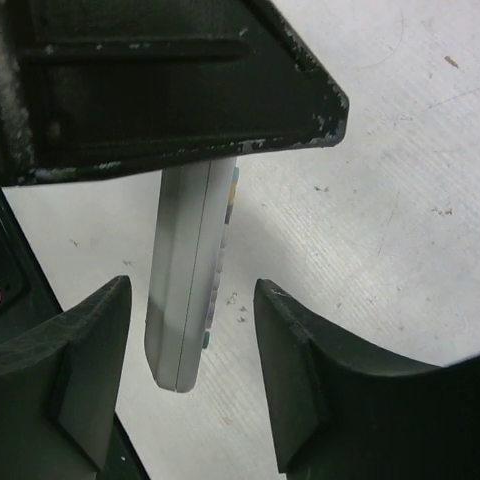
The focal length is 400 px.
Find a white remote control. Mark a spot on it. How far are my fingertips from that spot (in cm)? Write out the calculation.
Where the fingertips would meet: at (191, 288), depth ≈ 14.9 cm
White remote control: at (195, 190), depth ≈ 10.7 cm
Ahead = object depth - fingertip depth = 10.7 - 14.9 = -4.2 cm
Right of the fingertips ≈ 0.2 cm
Down from the fingertips ≈ -3.2 cm
Straight-line distance = √(ahead² + right² + down²) = √((-4.2)² + 0.2² + (-3.2)²) = 5.3 cm
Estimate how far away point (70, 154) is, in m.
0.078
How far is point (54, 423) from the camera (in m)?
0.074
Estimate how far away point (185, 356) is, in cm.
12.5
